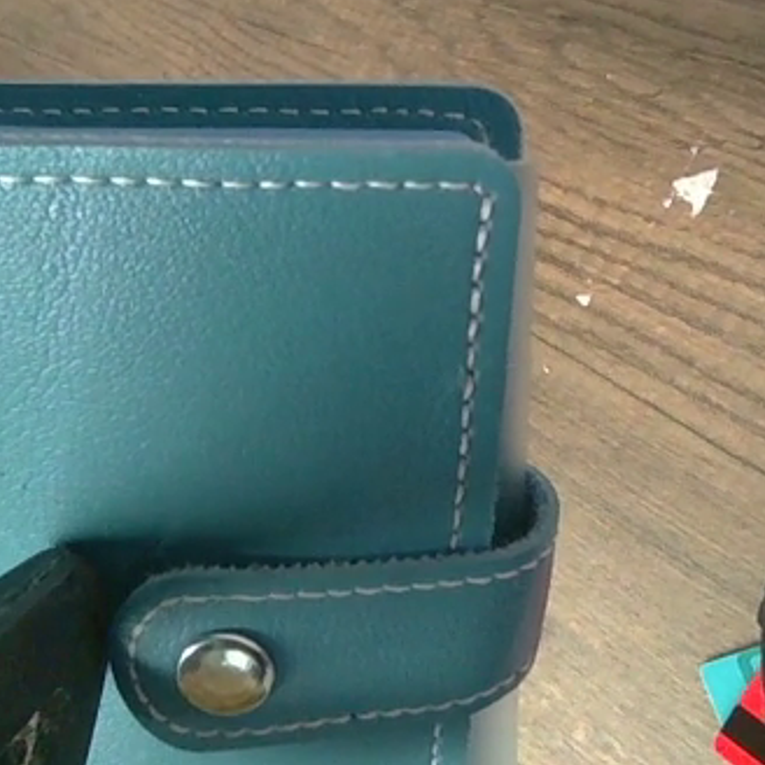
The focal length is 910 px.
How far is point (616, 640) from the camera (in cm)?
32.0
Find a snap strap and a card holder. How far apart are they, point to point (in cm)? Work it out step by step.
Snap strap: pixel (229, 658), depth ≈ 9.1 cm
Card holder: pixel (187, 337), depth ≈ 8.2 cm
Gap in the image plane ≈ 3.3 cm
Depth gap = 9.1 − 8.2 = 0.9 cm
Distance = √(gap in the image plane² + depth gap²) = √(3.3² + 0.9²) = 3.4 cm
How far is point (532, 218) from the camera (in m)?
0.08
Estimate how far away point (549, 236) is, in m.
0.36
